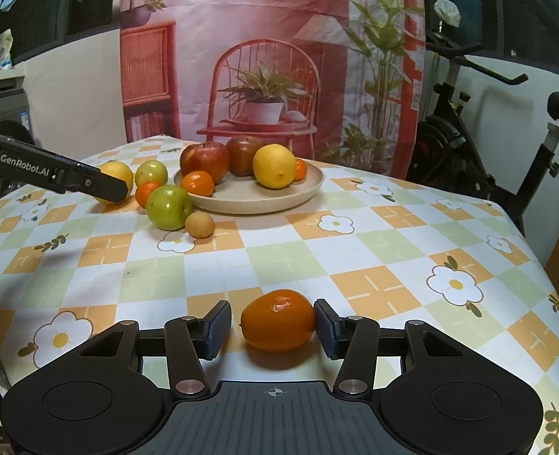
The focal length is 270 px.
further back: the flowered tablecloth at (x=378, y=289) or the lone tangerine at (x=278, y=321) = flowered tablecloth
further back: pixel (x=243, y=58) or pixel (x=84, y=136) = pixel (x=84, y=136)
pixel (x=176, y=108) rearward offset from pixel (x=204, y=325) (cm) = 77.4
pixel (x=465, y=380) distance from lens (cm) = 4.8
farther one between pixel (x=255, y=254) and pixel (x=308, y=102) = pixel (x=308, y=102)
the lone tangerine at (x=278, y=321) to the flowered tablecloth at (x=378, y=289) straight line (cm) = 10.7
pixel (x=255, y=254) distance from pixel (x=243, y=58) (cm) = 87.5
